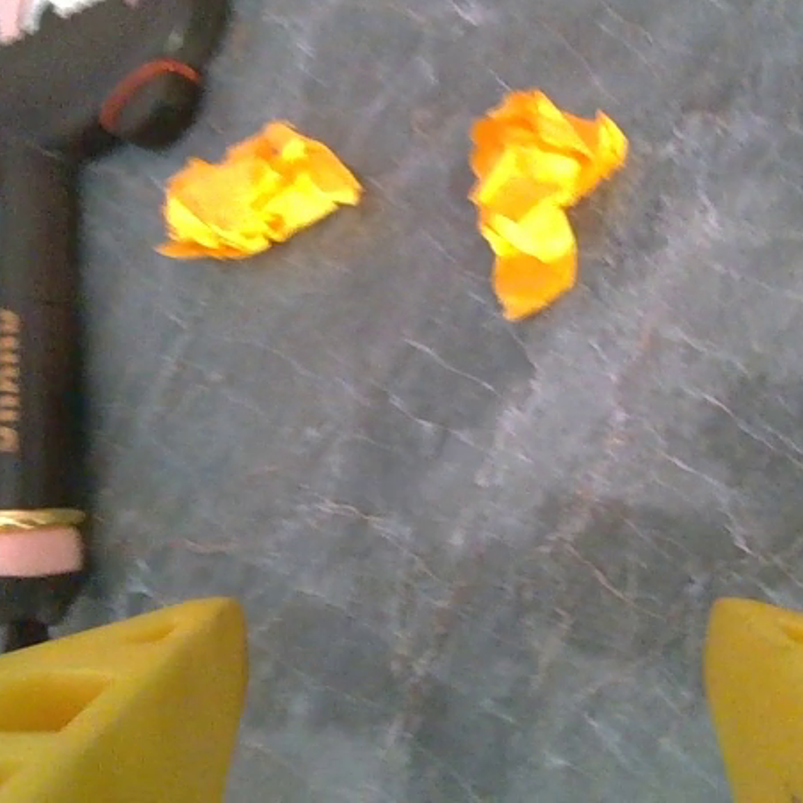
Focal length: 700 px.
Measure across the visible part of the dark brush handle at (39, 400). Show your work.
True span ≈ 14.0 cm
Endpoints: (19, 628), (61, 155)
Apparent span = √((61 - 19)² + (628 - 155)²) = 475 px
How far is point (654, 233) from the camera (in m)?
0.15
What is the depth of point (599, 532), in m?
0.15
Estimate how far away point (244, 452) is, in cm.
19.0
